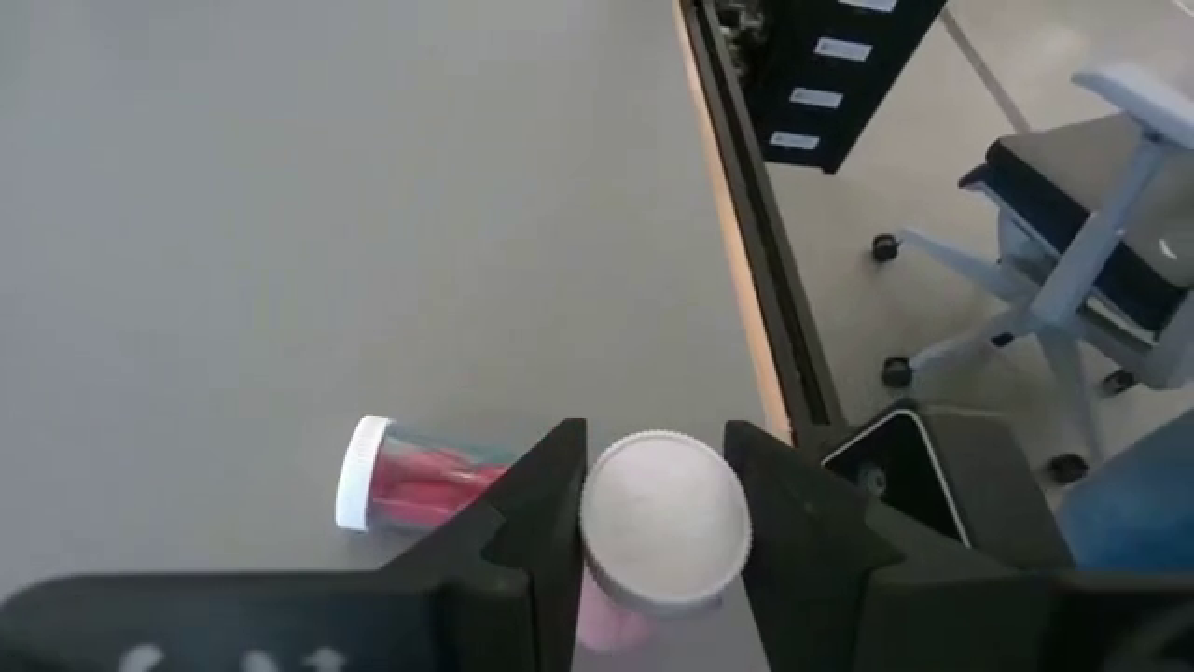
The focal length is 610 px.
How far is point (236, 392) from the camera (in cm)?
16.1
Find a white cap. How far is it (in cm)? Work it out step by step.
Position in the image: (665, 514)
Endpoints: (648, 431), (682, 613)
Size in the image = sqrt((682 - 648)^2 + (613 - 431)^2) = 185 px
True size: about 2.6 cm
Depth = focal length * true size / size in the image = 610 * 2.6 / 185 = 8.6 cm
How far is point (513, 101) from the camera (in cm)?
25.4
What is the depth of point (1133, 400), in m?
1.34
